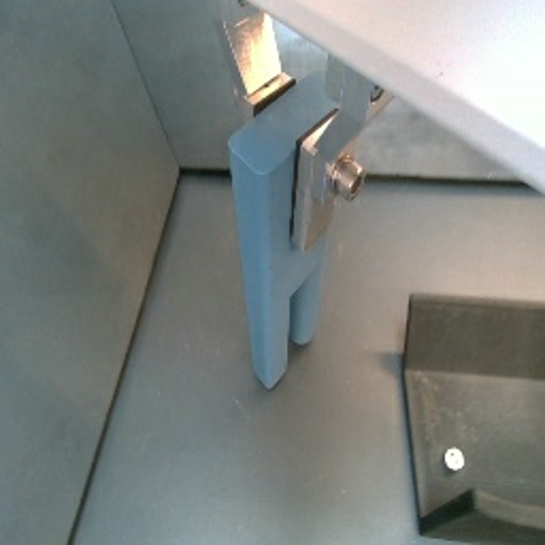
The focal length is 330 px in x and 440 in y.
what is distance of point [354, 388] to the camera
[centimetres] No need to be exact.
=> about 24 cm
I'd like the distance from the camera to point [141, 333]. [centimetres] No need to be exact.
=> about 27 cm
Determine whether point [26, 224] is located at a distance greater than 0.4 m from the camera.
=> no
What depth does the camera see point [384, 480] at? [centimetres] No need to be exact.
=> about 21 cm
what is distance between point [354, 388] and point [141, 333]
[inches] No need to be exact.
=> about 7 in
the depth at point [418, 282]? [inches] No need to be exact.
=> about 11 in
